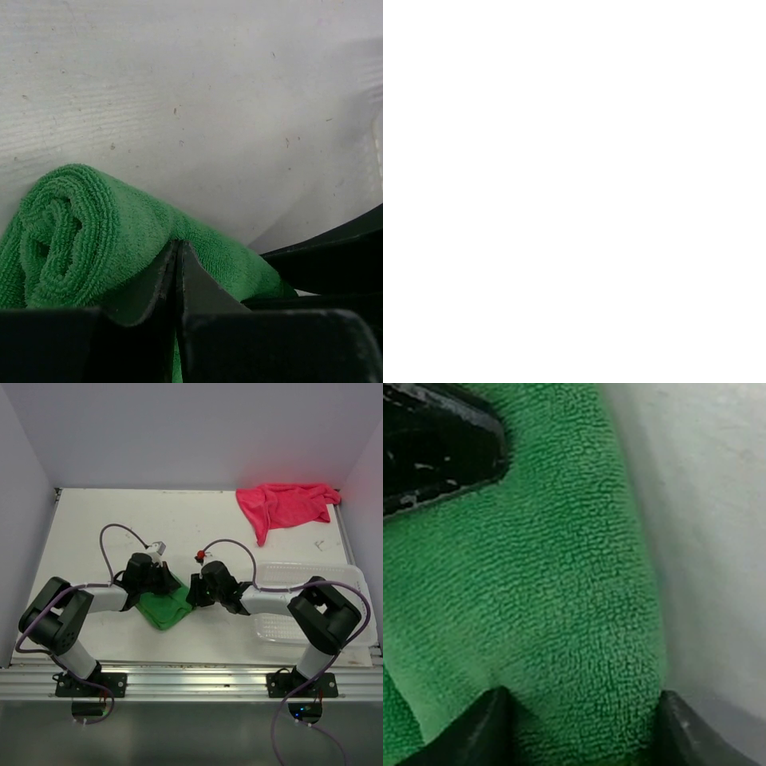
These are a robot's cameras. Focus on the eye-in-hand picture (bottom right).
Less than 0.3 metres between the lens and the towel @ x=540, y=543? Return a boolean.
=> True
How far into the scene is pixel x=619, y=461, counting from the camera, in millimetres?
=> Around 147 millimetres
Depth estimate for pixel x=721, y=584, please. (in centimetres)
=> Around 15.2 centimetres
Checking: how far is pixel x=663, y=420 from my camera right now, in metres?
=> Around 0.155 metres
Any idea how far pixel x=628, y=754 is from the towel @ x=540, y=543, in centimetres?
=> Around 4.6 centimetres
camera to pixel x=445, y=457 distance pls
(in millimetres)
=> Around 133 millimetres
